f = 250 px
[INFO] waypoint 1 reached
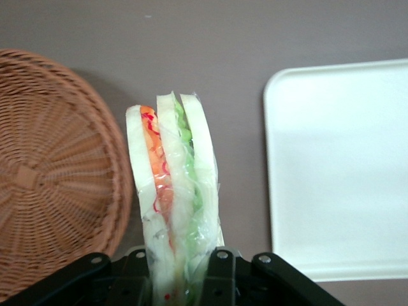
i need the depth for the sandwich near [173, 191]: Depth: 11.1 cm.
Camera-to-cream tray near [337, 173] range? Its depth is about 30.8 cm.
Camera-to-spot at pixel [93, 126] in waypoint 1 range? 30.5 cm from the camera.
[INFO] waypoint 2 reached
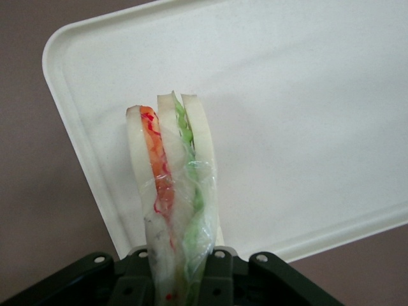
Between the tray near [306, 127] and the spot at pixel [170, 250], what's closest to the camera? The spot at pixel [170, 250], by the look of it.
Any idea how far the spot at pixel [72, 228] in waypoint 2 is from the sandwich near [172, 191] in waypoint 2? Best guess: 17.4 cm.
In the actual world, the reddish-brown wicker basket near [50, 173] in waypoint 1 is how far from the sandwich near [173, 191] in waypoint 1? Best guess: 27.0 cm.
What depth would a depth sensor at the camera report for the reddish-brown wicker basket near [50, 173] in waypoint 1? About 31.1 cm.
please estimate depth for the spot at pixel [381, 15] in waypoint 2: Roughly 22.7 cm.
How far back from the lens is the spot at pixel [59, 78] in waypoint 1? The camera is 25.9 cm from the spot at pixel [59, 78] in waypoint 1.
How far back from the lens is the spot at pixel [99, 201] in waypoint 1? About 31.1 cm from the camera.
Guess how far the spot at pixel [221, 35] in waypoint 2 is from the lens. Looks like 21.3 cm.
